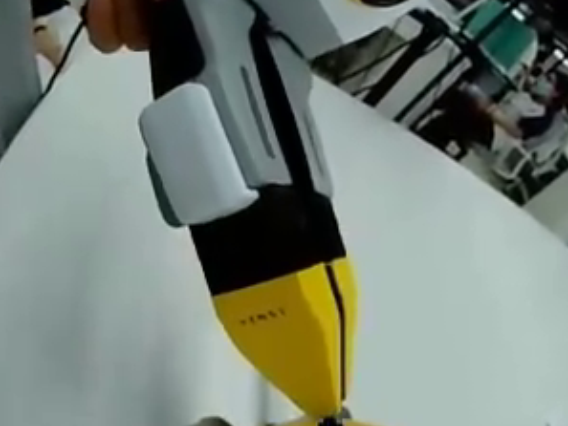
In this image, the depth of the surface at (375, 258) is roughly 15 inches.
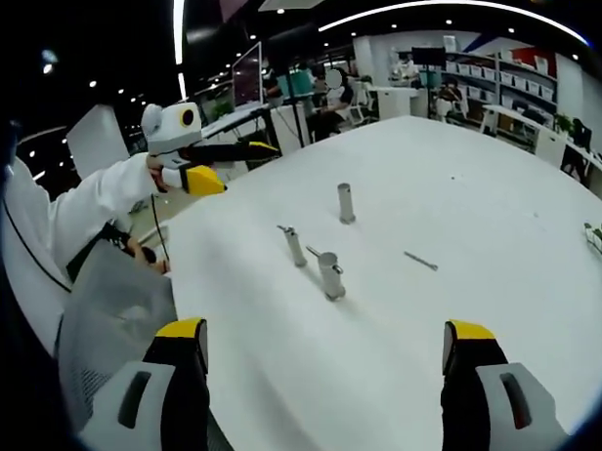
In this image, the depth of the surface at (415, 296) is roughly 8 inches.
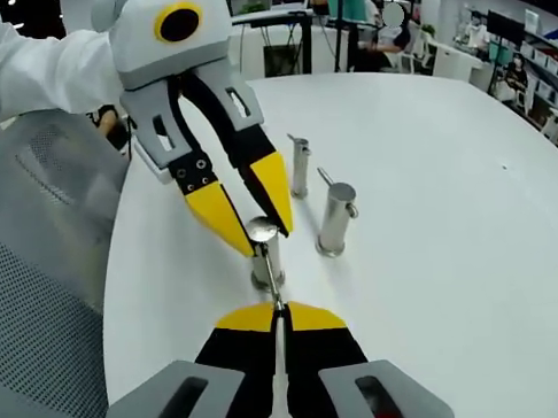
In this image, the depth of the surface at (316, 238) is roughly 9 inches.
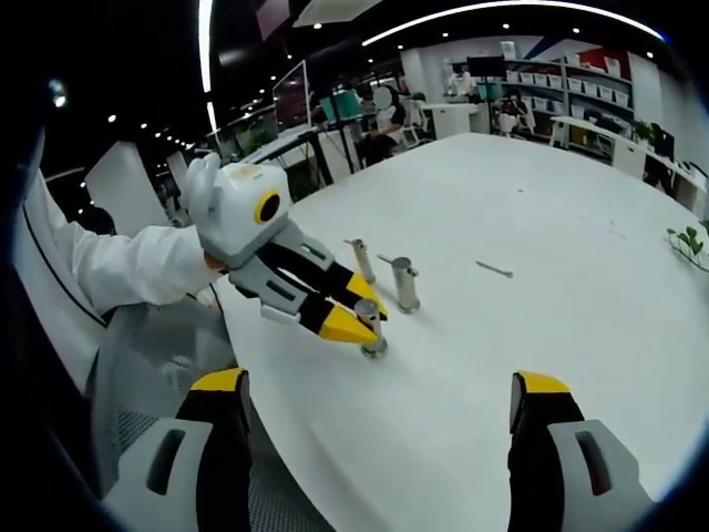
In this image, the depth of the surface at (250, 285) is roughly 6 inches.
